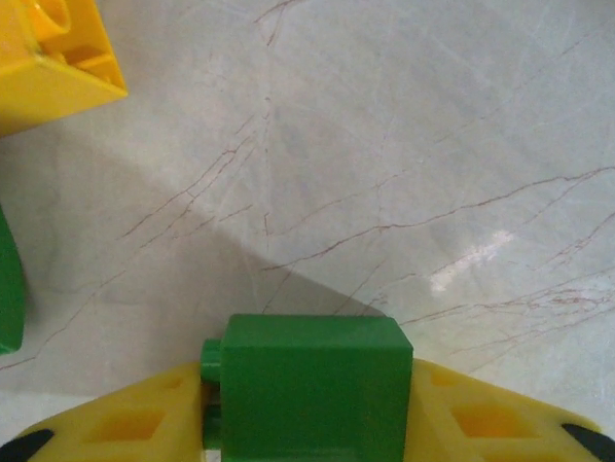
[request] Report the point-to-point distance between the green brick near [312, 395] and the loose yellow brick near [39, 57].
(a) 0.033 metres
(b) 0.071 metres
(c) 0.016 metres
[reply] b
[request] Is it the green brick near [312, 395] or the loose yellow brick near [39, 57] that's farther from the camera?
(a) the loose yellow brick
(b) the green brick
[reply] b
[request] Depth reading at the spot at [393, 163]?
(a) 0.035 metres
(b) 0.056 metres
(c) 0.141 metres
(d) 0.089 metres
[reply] d
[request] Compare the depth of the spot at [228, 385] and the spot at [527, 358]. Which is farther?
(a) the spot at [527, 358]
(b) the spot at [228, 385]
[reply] a
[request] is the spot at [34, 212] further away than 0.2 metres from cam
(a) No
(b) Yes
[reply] a
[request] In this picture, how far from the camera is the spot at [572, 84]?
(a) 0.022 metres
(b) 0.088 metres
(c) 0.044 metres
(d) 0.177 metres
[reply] b
